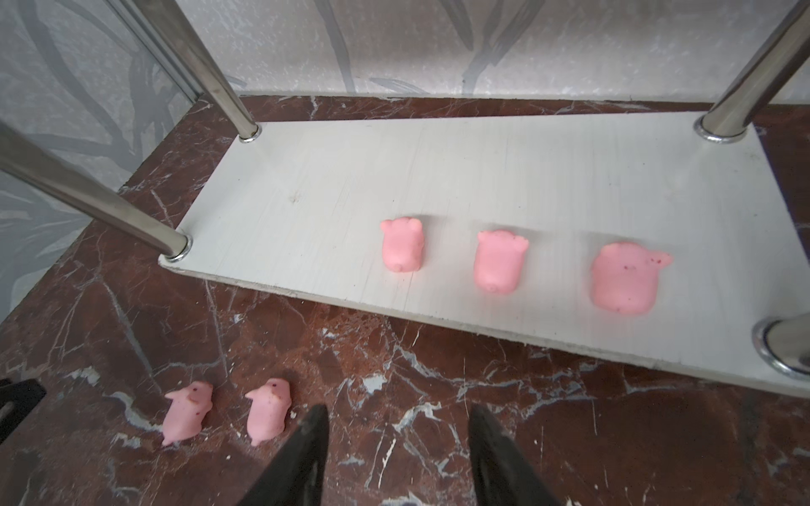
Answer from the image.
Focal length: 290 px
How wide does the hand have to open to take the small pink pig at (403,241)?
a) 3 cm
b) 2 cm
a) 3 cm
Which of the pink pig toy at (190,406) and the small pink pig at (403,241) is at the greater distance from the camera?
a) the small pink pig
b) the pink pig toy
b) the pink pig toy
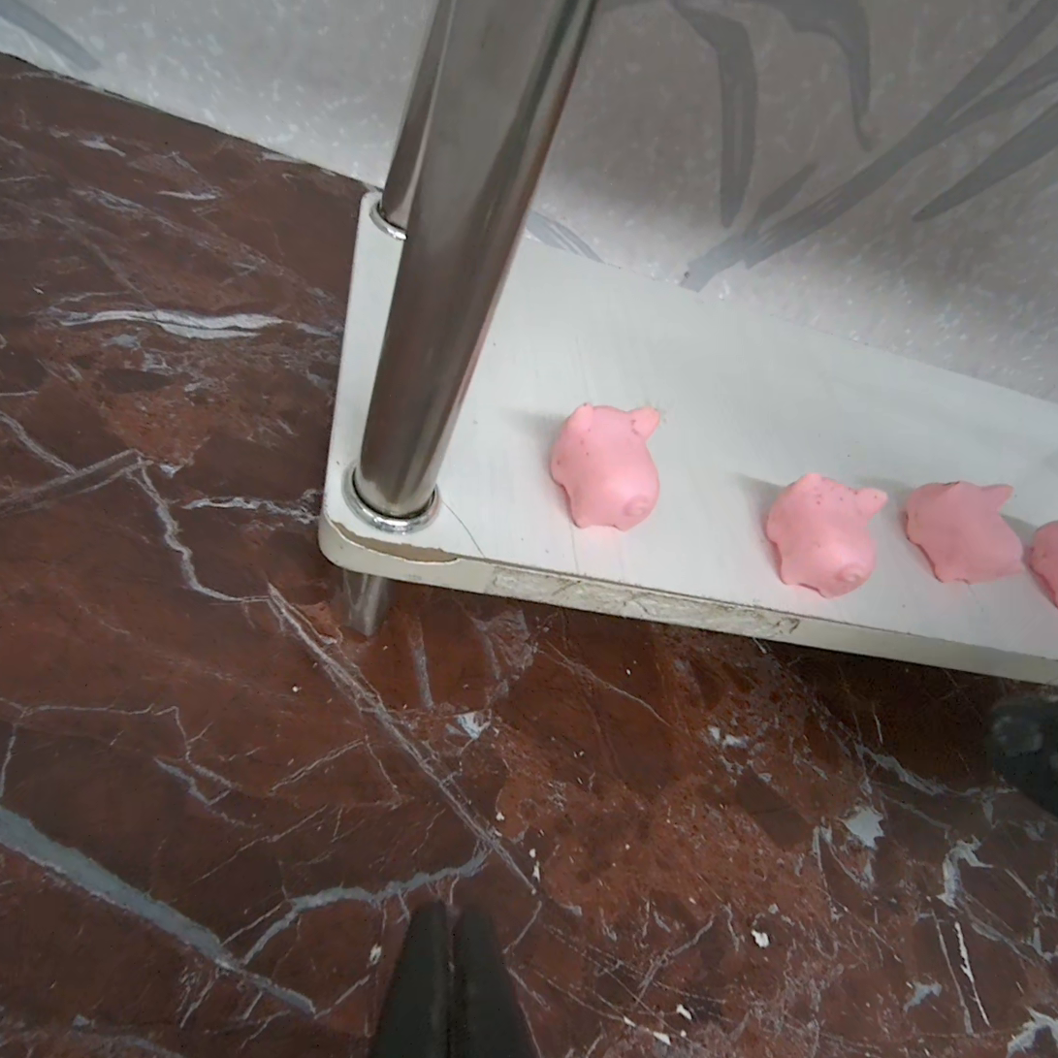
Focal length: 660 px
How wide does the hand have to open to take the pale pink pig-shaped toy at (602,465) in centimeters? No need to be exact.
3 cm
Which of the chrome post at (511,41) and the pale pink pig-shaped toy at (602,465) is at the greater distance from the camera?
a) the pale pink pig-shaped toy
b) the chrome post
a) the pale pink pig-shaped toy
